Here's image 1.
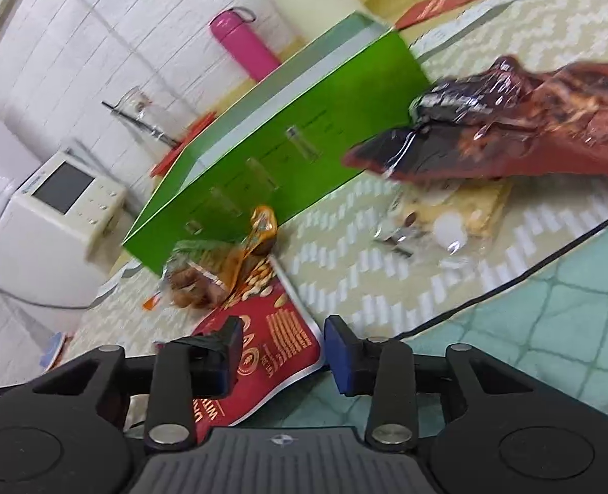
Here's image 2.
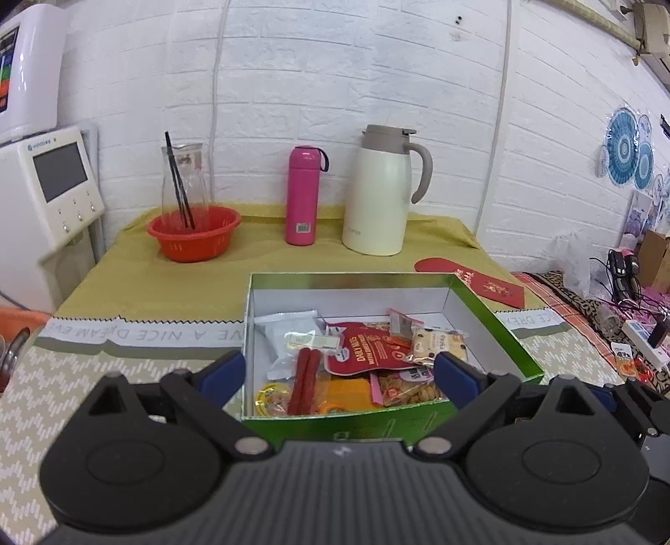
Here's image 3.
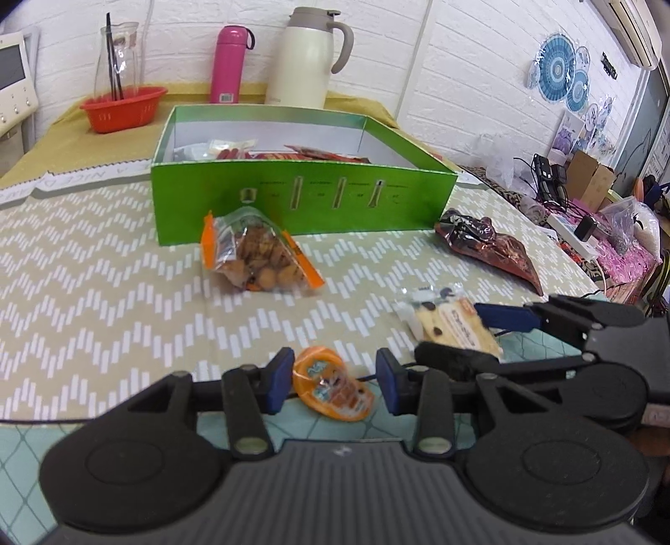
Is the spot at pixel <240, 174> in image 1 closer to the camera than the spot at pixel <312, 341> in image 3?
no
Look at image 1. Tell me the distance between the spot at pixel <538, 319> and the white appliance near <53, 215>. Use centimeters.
about 84.3 cm
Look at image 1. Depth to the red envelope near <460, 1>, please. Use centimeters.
about 37.5 cm
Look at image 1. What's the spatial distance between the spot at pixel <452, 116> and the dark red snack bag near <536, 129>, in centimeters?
about 4.2 cm
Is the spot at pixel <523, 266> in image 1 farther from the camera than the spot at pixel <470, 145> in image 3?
no
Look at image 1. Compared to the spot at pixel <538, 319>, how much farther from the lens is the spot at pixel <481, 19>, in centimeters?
about 18.8 cm
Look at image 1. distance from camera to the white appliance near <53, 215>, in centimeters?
about 68.2 cm
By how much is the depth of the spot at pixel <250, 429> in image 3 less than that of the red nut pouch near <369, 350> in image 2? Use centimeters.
25.6 cm
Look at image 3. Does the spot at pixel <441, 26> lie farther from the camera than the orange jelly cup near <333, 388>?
yes
